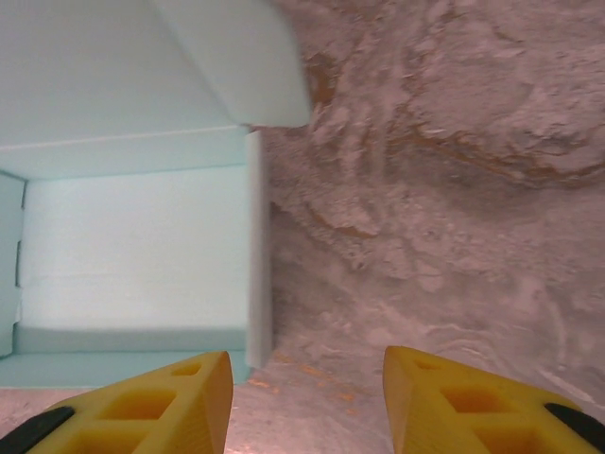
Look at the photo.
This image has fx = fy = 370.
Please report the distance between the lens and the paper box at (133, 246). Around 20.1cm.
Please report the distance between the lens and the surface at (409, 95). Around 19.8cm.
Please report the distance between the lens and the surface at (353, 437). Around 17.5cm.
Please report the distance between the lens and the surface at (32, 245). Around 20.9cm.
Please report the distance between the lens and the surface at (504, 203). Around 18.4cm.
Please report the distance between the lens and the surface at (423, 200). Around 18.9cm.
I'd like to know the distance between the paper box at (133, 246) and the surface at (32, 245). Around 6.3cm.
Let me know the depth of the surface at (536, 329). Around 17.3cm.
